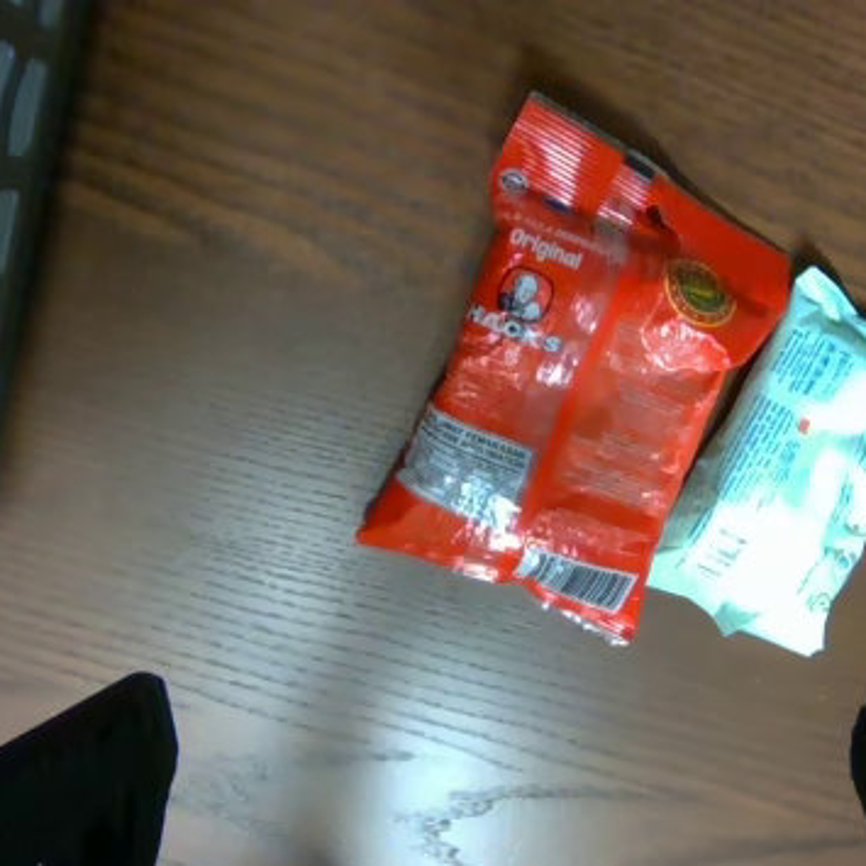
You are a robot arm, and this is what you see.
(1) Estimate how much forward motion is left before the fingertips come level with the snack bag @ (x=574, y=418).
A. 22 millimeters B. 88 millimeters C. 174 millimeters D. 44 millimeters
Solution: C
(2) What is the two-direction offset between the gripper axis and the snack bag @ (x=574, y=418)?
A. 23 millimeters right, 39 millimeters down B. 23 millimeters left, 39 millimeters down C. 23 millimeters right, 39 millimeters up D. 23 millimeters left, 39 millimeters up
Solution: A
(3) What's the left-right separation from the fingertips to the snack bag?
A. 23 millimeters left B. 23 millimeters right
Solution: B
